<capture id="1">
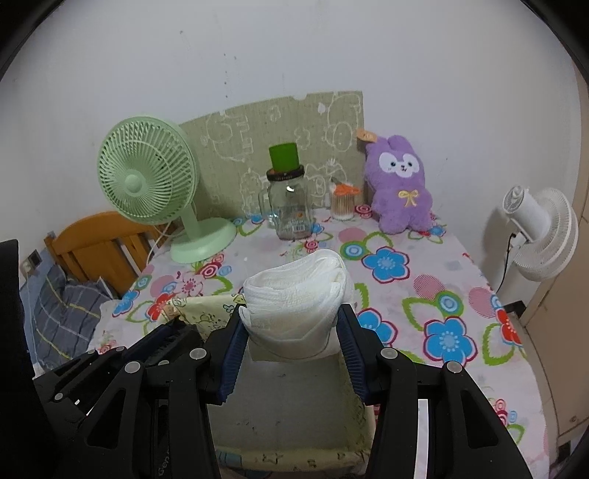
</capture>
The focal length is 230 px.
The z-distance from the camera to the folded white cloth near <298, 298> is 0.108 m.
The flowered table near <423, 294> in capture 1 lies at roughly 0.288 m from the camera.
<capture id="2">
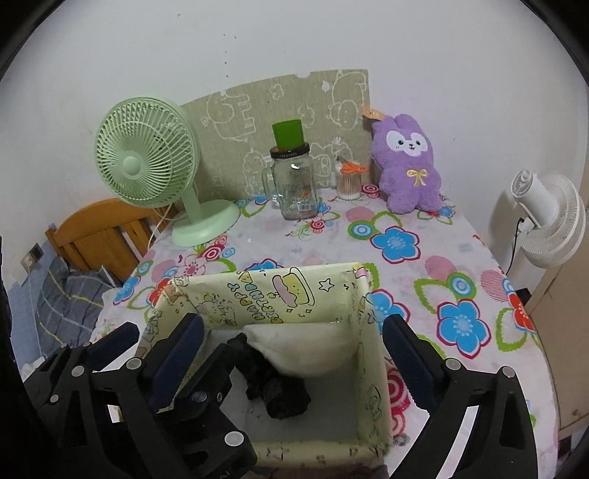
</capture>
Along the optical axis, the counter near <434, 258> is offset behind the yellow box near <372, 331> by 0.158 m.
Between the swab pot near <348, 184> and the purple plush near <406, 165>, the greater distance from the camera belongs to the swab pot.
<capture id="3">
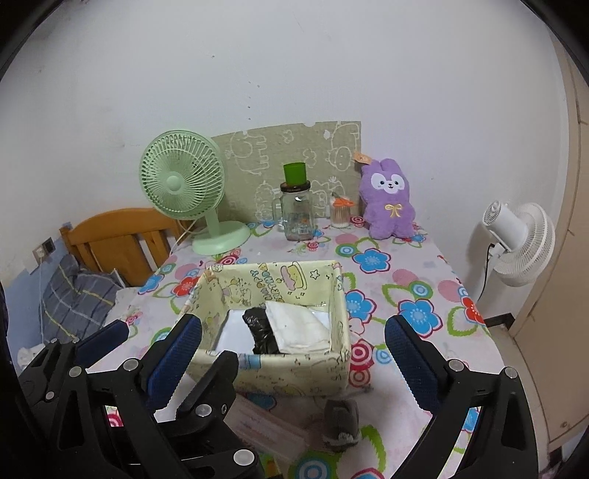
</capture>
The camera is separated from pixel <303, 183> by 0.499 m.
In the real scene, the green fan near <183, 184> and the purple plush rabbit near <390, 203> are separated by 0.466 m, point to point.
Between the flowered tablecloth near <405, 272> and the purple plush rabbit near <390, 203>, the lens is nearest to the flowered tablecloth.
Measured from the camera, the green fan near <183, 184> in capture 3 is 0.416 m away.
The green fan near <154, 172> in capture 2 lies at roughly 0.297 m from the camera.
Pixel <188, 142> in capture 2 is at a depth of 0.296 m.
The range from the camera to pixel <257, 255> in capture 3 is 0.530 m.
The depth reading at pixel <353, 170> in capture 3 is 0.592 m.
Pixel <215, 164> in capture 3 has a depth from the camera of 0.426 m.
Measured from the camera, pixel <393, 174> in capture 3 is 0.522 m away.
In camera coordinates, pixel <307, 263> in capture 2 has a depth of 0.342 m.
